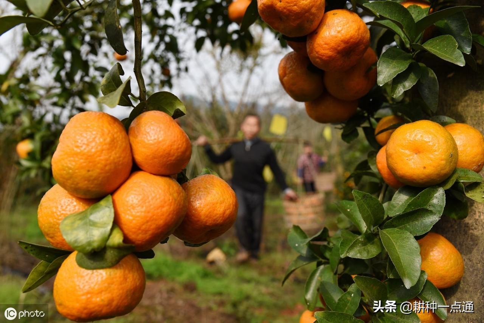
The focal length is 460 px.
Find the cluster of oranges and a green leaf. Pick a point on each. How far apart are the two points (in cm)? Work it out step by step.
Cluster of oranges: pixel (133, 204), depth ~ 35.1 cm
Green leaf: pixel (439, 17), depth ~ 44.5 cm
Offset across the image ~ 32.1 cm
Depth offset = 44.5 - 35.1 = 9.4 cm
Distance = sqrt(offset across the image**2 + depth offset**2) = sqrt(32.1**2 + 9.4**2) = 33.4 cm
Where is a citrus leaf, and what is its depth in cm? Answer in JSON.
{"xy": [89, 226], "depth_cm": 33.9}
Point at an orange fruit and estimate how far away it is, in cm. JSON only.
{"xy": [98, 289], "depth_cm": 34.9}
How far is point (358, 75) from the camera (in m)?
0.49
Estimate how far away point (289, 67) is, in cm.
51.3
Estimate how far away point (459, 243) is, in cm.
48.9
